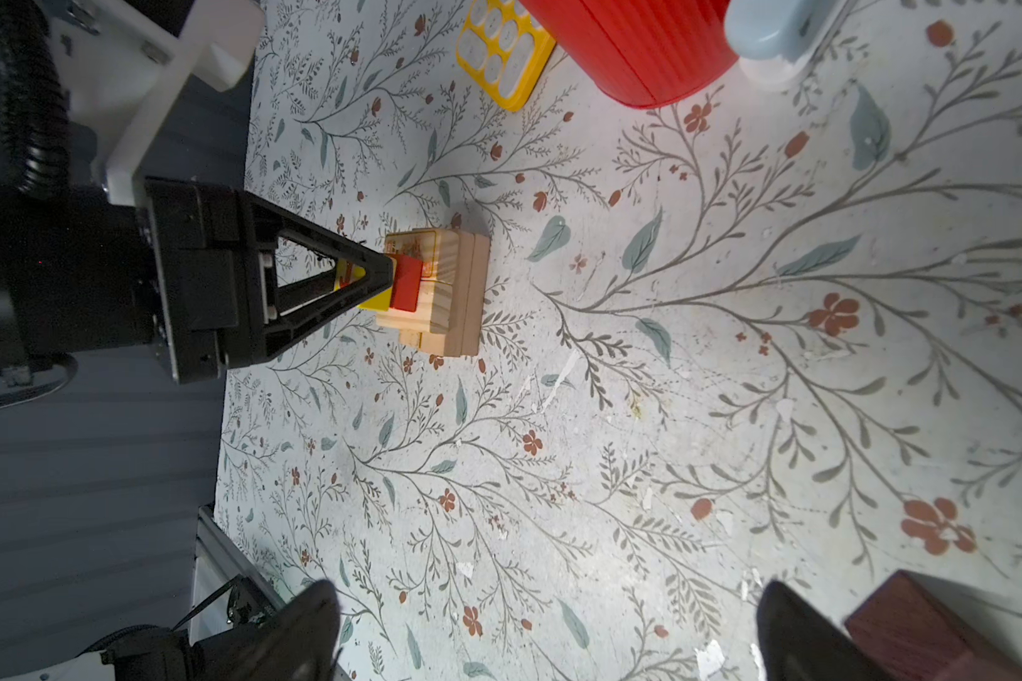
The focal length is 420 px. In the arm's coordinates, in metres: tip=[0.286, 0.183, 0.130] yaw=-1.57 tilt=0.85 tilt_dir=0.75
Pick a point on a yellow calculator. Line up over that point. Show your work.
Yellow calculator: at (505, 46)
Where the gripper would land: (709, 506)
Error right in the picture ~ -0.107 m
Error up in the picture ~ 0.254 m
Picture right, in the arm's axes = (cos(yaw), sin(yaw)) = (cos(-1.57), sin(-1.57)) = (0.001, -1.000)
Picture up, in the arm's axes = (-sin(yaw), cos(yaw)) = (1.000, 0.001)
Move = error right * picture right + error up * picture up = -0.107 * (0.001, -1.000) + 0.254 * (1.000, 0.001) = (0.254, 0.107) m
Goal = tip + move = (0.286, 0.183) + (0.254, 0.107) = (0.540, 0.290) m
Length of the move = sqrt(0.254**2 + 0.107**2) = 0.276 m
Lined up to begin with (within 0.02 m)? 0.276 >= 0.02, so no
